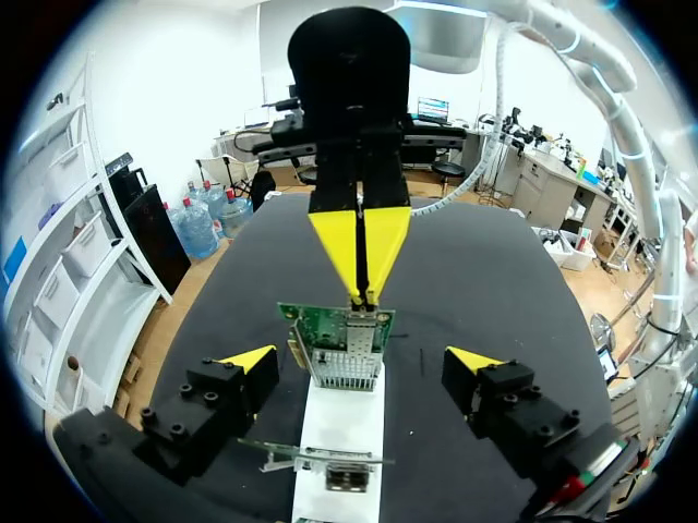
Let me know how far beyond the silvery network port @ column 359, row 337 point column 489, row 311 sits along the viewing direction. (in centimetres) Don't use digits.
Seventeen centimetres.
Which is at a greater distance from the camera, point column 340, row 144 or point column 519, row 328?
Point column 519, row 328.
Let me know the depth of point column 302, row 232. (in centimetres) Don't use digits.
Forty-three centimetres.
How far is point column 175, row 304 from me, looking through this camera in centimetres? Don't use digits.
One hundred sixteen centimetres.
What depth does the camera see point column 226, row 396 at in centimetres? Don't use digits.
Six centimetres.
